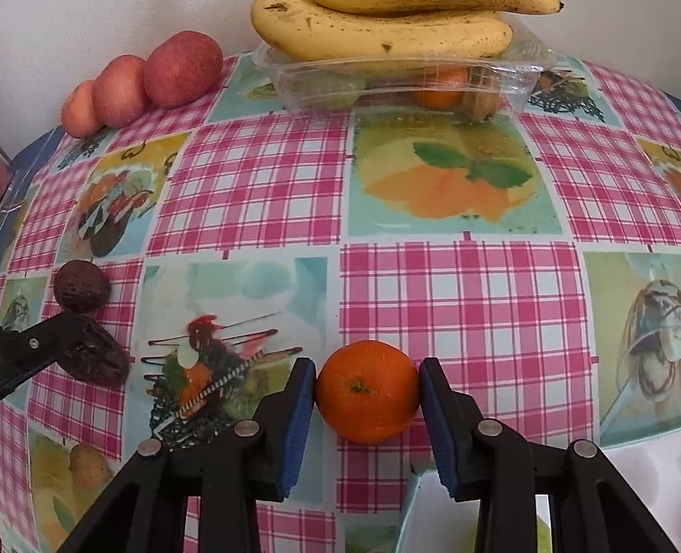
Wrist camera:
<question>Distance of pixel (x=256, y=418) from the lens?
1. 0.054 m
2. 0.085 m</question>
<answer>2</answer>
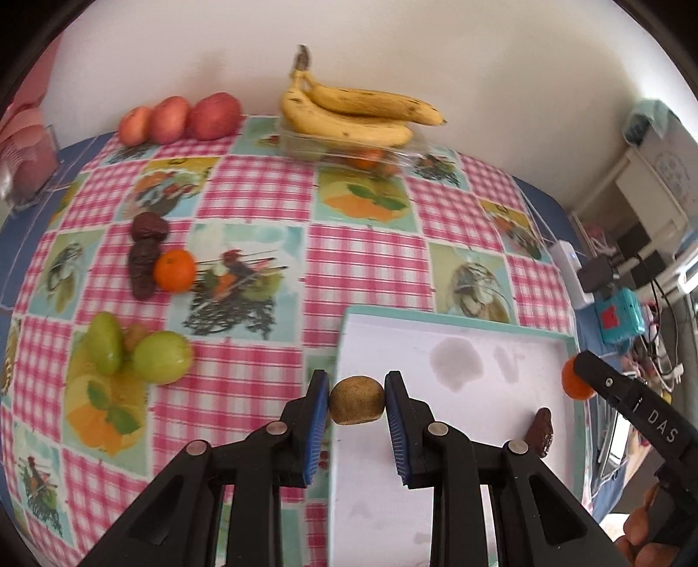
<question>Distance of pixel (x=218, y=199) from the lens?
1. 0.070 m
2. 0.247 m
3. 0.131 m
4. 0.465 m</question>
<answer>2</answer>
